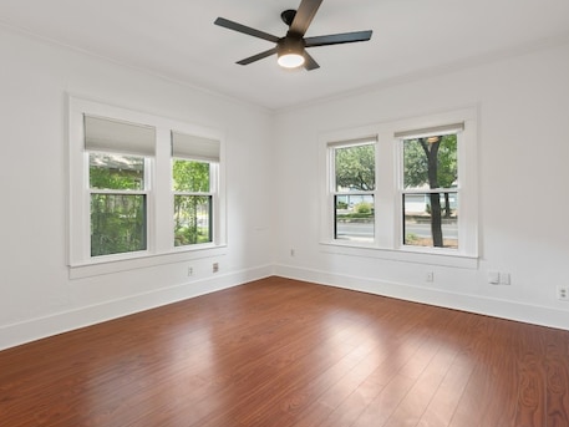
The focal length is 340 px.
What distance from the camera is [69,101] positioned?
3.14m

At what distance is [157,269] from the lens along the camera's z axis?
3.95 m

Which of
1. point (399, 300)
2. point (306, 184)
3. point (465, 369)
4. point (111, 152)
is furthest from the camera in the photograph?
point (306, 184)

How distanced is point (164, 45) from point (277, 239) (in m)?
3.34

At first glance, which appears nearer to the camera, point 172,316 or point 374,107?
point 172,316

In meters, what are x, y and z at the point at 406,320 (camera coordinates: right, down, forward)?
(1.23, 1.08, 3.58)

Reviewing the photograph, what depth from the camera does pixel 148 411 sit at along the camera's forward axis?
2.02 meters

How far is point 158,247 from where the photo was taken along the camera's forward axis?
3953 mm

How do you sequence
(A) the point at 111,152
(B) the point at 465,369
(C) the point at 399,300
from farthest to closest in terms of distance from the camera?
(C) the point at 399,300 > (A) the point at 111,152 > (B) the point at 465,369

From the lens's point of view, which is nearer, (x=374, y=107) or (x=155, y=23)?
(x=155, y=23)

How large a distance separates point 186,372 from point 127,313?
1.54 meters

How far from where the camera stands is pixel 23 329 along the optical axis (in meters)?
2.90

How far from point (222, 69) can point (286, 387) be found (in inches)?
127

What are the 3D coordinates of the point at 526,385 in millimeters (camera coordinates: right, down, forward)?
(1582, 1126, 2376)

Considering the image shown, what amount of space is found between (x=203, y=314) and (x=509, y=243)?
129 inches

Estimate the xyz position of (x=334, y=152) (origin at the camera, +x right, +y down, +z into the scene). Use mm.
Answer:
(719, -903, 5047)

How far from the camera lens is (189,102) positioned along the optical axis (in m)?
4.27

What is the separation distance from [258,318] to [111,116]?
260cm

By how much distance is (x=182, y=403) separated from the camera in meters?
2.10

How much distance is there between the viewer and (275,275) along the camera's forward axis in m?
5.57

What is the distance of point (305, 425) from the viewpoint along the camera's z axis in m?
1.93

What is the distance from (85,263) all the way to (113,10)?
90.4 inches
